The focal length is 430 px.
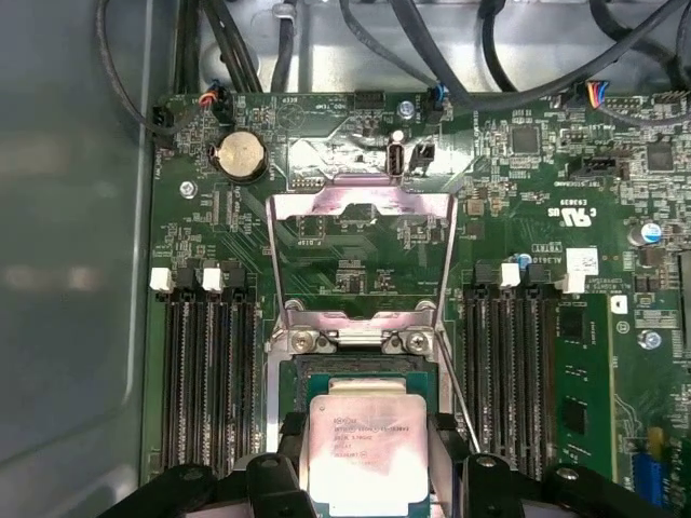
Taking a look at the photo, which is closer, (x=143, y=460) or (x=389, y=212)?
(x=389, y=212)

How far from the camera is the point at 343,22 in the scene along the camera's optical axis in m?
0.206

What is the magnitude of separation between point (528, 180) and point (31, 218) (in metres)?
0.181

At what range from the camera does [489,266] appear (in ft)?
0.546

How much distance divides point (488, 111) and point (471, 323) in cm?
9.2

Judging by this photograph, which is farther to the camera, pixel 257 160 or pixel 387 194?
pixel 257 160

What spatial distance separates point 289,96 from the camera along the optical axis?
18.9cm

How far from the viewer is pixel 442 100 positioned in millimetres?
173

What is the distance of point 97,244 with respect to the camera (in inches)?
5.95

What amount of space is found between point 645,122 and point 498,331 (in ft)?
0.367

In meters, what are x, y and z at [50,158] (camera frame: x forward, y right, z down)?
(0.125, -0.087, -0.031)

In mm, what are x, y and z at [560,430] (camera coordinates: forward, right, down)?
(163, 84, 64)

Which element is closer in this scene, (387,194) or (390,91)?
(387,194)

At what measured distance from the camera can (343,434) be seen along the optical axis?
15.4 centimetres

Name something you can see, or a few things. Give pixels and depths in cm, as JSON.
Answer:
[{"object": "cpu cover", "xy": [364, 194], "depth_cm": 13.6}, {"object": "coin battery", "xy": [239, 154], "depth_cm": 18.1}]

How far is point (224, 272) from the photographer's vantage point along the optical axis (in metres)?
0.182

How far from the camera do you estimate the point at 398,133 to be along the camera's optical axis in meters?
0.175

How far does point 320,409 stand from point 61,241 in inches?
4.03
